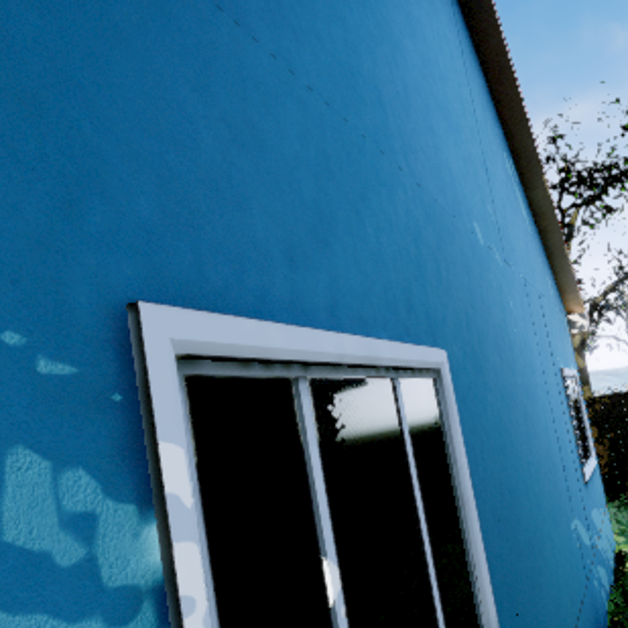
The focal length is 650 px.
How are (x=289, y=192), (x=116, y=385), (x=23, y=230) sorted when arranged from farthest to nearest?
(x=289, y=192) → (x=116, y=385) → (x=23, y=230)

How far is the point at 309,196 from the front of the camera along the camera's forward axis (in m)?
2.15

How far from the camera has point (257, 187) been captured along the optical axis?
1859mm

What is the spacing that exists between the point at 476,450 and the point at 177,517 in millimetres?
2304

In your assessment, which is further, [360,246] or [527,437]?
[527,437]

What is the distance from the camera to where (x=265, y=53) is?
211cm

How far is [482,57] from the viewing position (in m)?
6.77

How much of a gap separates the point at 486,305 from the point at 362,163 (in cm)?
196

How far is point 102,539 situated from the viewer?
1126 millimetres

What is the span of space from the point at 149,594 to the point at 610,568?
833 centimetres

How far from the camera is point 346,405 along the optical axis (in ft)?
6.83

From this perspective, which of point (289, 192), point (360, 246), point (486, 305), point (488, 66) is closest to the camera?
point (289, 192)

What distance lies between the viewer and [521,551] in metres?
3.62

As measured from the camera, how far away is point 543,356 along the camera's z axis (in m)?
6.33

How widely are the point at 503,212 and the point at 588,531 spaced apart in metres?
3.60

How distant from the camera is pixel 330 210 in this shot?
7.46ft

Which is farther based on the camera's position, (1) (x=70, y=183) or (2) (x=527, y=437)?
(2) (x=527, y=437)

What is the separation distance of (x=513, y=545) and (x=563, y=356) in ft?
17.1

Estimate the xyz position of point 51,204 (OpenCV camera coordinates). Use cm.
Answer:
(-42, -18, 122)

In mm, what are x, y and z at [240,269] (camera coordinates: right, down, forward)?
(-162, -108, 1687)

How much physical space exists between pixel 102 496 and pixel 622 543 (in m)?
10.4

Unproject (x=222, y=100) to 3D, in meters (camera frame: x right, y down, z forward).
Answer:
(-0.22, -0.55, 1.81)

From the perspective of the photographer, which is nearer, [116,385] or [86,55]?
[116,385]
